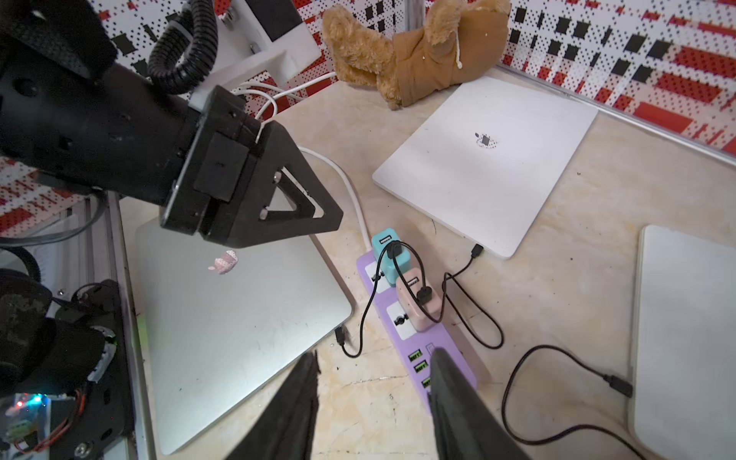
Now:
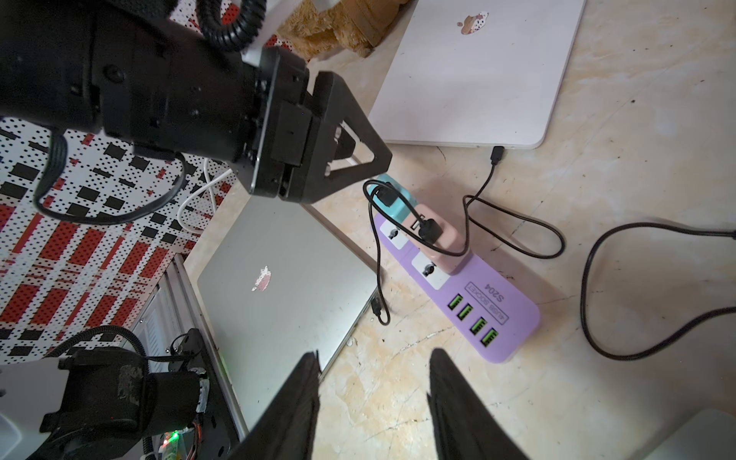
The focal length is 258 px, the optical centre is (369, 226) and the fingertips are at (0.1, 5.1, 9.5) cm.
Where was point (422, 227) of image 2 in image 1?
[423, 290]
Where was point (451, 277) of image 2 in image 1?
[417, 333]
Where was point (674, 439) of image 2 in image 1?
out of view
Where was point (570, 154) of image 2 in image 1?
[525, 276]
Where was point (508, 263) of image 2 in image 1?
[461, 340]
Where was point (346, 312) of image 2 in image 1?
[310, 331]
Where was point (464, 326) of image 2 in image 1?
[417, 378]
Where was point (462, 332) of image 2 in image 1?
[414, 383]
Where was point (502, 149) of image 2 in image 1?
[481, 248]
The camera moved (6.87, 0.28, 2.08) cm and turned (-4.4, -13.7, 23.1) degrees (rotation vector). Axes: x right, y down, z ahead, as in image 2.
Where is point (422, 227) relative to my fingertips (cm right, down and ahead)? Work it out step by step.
Same point in image 1: (423, 290)
Lens distortion: small
Corrected for the turn = (423, 290) rotated by (4.4, 13.7, -23.1) degrees = (509, 234)
Disparity in x = 509 − 422 = 87 px
Pixels from centre = 509 − 369 = 140 px
Depth = (focal length × move right − pixels from centre × move ahead) / disparity = (258 × 6.87 − 140 × 2.08) / 87 = (1772.46 − 291.2) / 87 = 1481.26 / 87 = 17.0 cm
Right of the camera = (x − centre x) × depth / focal length = (422 − 369) × 17.0 / 258 = 3.5 cm
Down from the camera = (y − centre y) × depth / focal length = (227 − 226) × 17.0 / 258 = 0.1 cm
Offset = (right, down, depth) − fingertips = (3.5, 0.1, 17.0) − (0.1, 5.1, 9.5) = (3.4, -5.0, 7.5) cm
Would the fingertips close on that exact spot? no
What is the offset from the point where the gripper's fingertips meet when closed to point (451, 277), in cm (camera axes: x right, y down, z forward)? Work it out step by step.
Same point in image 1: (417, 333)
Lens distortion: small
Corrected for the turn = (417, 333) rotated by (4.4, 13.7, -23.1) degrees = (520, 278)
Disparity in x = 520 − 451 = 69 px
Pixels from centre = 520 − 369 = 151 px
Depth = (focal length × move right − pixels from centre × move ahead) / disparity = (258 × 6.87 − 151 × 2.08) / 69 = (1772.46 − 314.08) / 69 = 1458.38 / 69 = 21.1 cm
Right of the camera ≈ 6.8 cm
Down from the camera ≈ 3.9 cm
Offset = (right, down, depth) − fingertips = (6.8, 3.9, 21.1) − (0.1, 5.1, 9.5) = (6.7, -1.2, 11.6) cm
Would the fingertips close on that exact spot? no
